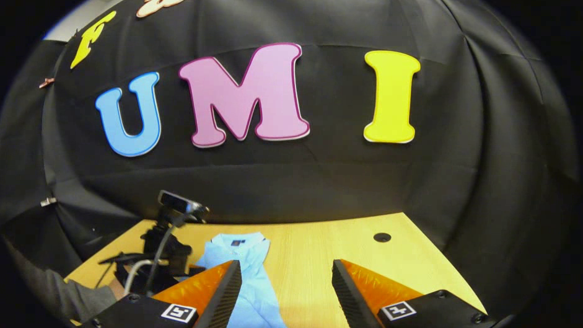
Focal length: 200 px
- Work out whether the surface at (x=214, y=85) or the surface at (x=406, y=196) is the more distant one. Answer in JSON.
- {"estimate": "surface at (x=406, y=196)"}
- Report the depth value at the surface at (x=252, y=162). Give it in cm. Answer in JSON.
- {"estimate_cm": 56.1}
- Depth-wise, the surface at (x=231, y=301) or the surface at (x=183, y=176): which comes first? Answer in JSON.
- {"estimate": "surface at (x=231, y=301)"}
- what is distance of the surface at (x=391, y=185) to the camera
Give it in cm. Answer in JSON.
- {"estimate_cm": 59.3}
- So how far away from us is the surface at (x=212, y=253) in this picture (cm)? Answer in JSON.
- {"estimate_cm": 49.3}
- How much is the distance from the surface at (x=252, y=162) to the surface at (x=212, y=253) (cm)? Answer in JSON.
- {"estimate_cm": 32.7}
